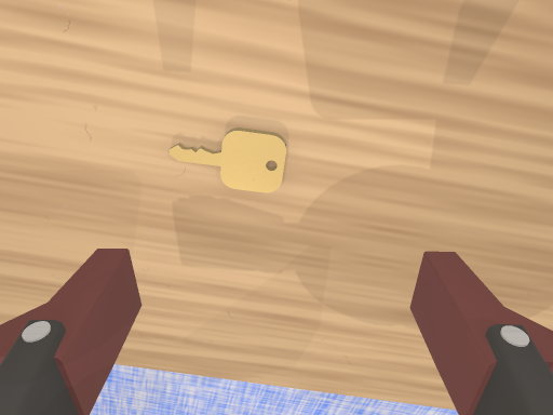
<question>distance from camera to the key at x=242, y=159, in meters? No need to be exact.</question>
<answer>0.13 m.</answer>
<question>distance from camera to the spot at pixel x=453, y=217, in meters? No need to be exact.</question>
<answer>0.14 m.</answer>
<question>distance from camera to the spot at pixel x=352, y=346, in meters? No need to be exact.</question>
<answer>0.18 m.</answer>
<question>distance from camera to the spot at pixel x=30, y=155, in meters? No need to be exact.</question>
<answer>0.13 m.</answer>
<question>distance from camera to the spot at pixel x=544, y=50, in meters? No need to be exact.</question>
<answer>0.11 m.</answer>
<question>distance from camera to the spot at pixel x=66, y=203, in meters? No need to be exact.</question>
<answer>0.14 m.</answer>
